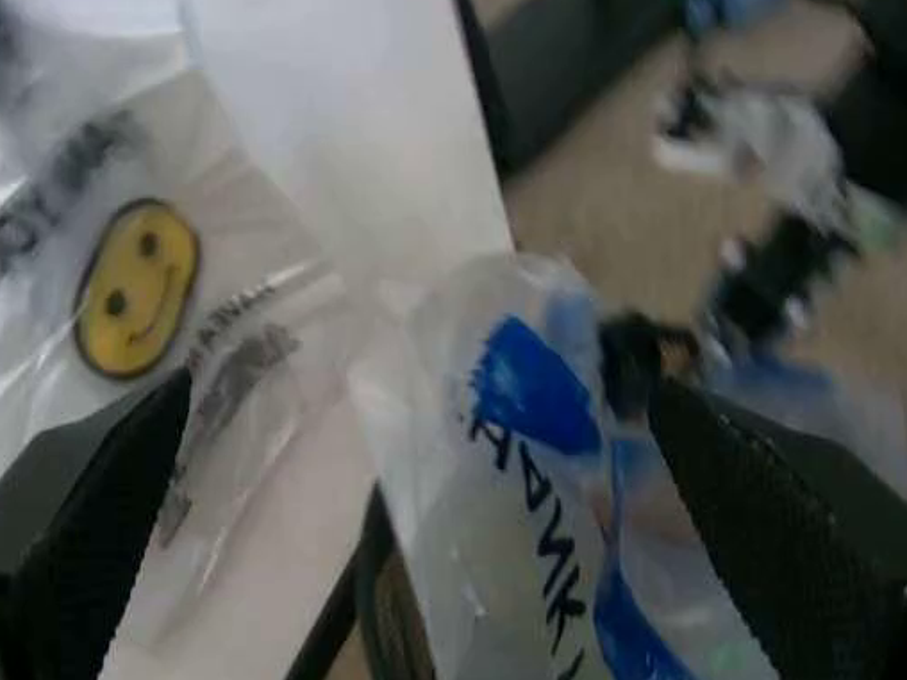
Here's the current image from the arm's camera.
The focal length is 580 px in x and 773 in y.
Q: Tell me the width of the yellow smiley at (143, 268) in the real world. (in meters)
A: 0.078 m.
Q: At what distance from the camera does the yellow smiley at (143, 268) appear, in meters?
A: 0.455 m.
